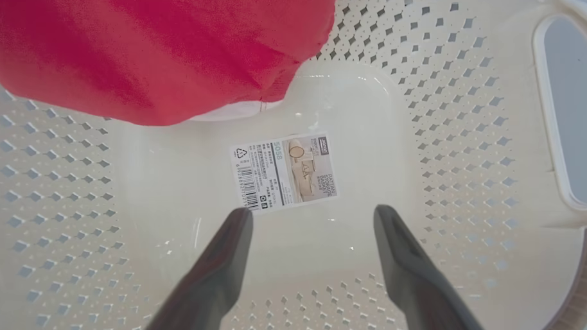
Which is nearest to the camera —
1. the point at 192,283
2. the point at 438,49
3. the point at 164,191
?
the point at 192,283

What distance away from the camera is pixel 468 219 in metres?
0.203

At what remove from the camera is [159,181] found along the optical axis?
0.267 m

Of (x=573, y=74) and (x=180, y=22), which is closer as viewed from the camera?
(x=180, y=22)

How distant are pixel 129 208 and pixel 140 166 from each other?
0.035 m

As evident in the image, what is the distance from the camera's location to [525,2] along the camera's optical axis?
155mm

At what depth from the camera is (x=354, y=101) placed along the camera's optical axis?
0.942ft

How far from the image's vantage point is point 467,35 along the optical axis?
19.0 cm

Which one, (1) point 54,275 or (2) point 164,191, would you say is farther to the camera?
(2) point 164,191

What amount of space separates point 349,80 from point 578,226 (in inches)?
7.84

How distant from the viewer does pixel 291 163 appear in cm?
27.7

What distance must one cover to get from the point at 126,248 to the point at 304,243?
0.139 meters

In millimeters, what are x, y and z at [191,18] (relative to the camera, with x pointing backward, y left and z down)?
(-141, 43, -63)

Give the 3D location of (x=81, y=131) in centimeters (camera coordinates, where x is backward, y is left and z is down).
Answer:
(-21.3, 13.9, -2.2)

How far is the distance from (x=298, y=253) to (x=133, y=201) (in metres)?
0.141

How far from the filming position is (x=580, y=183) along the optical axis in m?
0.299

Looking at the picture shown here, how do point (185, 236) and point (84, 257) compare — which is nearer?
point (84, 257)

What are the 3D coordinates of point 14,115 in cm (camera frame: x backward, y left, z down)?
(-16.4, 14.2, -2.5)

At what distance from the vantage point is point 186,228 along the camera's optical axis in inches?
10.42

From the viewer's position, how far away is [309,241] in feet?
0.883

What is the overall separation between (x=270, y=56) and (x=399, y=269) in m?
0.122

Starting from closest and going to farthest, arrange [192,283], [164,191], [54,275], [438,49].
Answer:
[192,283] → [54,275] → [438,49] → [164,191]

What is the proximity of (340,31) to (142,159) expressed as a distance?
0.188m
